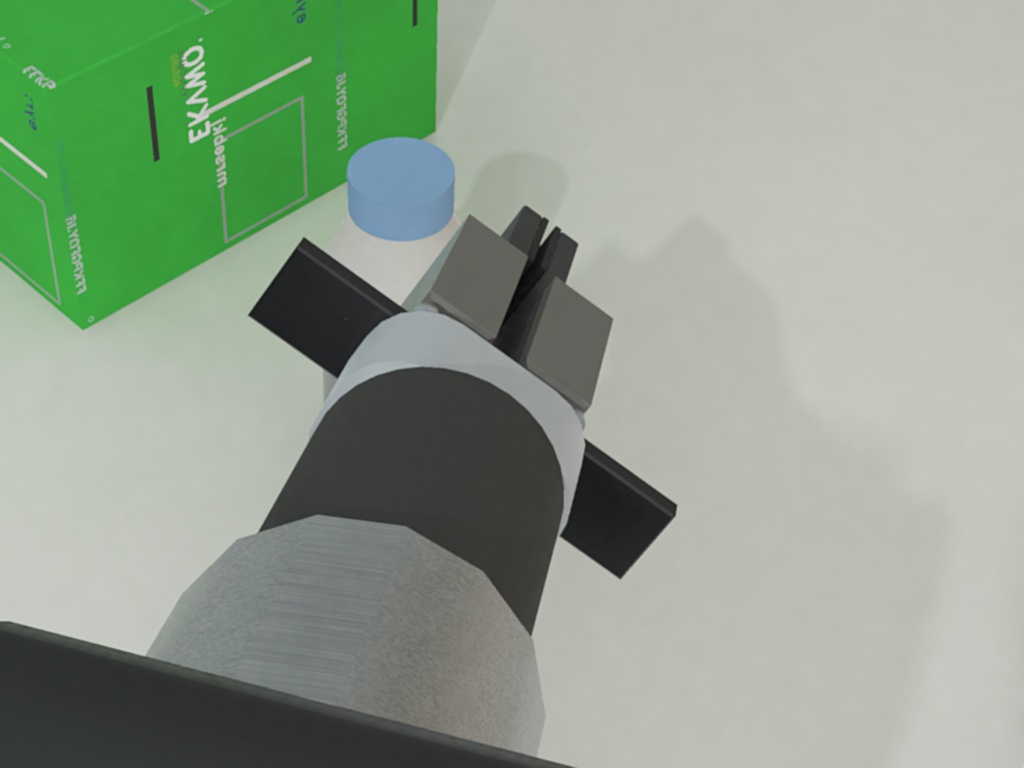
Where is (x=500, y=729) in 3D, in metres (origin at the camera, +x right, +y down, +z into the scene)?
(-0.001, 0.044, 0.259)

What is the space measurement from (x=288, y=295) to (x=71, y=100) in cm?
26.6

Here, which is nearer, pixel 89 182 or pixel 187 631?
pixel 187 631

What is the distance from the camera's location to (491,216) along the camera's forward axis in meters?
0.727

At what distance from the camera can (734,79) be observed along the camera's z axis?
0.792 m

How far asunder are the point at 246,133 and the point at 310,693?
0.465m

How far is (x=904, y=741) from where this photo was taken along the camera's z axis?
22.51 inches

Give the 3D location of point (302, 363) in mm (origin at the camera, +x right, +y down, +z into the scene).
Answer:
(-69, -7, 670)

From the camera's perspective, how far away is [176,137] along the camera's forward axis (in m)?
0.658

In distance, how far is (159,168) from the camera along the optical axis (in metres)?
0.660

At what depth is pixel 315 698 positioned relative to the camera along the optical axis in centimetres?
23.7

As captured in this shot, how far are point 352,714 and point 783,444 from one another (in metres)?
0.436

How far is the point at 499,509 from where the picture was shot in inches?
12.20

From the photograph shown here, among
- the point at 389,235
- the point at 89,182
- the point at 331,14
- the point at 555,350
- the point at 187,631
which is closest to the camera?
the point at 187,631

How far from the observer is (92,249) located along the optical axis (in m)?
0.658

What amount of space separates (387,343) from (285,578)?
10.1 centimetres

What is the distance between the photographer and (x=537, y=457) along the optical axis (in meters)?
0.335

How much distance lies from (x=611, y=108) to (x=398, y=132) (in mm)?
87

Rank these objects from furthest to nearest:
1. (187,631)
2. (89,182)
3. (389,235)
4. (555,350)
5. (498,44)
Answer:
(498,44), (89,182), (389,235), (555,350), (187,631)

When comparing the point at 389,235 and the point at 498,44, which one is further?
the point at 498,44

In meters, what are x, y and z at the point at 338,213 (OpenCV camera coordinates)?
(-0.062, -0.061, 0.725)

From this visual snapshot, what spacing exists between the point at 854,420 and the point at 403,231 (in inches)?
7.24

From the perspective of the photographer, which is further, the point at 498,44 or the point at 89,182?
the point at 498,44
